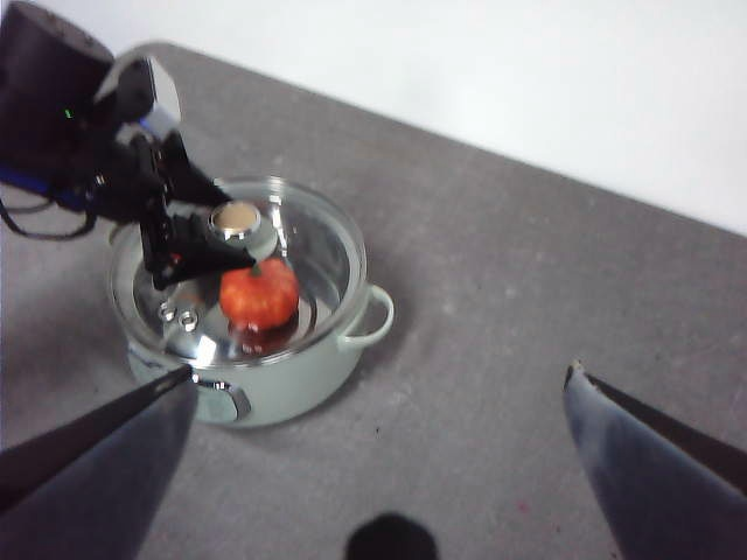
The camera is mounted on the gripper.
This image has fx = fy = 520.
<question>From the wrist camera, does the pumpkin near (258,293) show up left or right of the gripper?</question>
<answer>left</answer>
<question>Along the gripper's forward direction, how far do the fingertips have left to the pumpkin near (258,293)?</question>
<answer>37 centimetres</answer>
